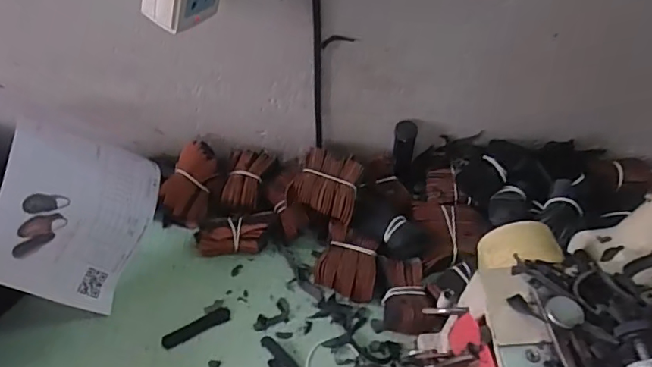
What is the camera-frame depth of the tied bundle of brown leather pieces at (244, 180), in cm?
58.1
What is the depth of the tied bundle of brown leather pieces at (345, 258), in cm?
54.2
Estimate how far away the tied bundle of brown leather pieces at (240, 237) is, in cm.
55.8
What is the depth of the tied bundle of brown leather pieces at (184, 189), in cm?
57.2
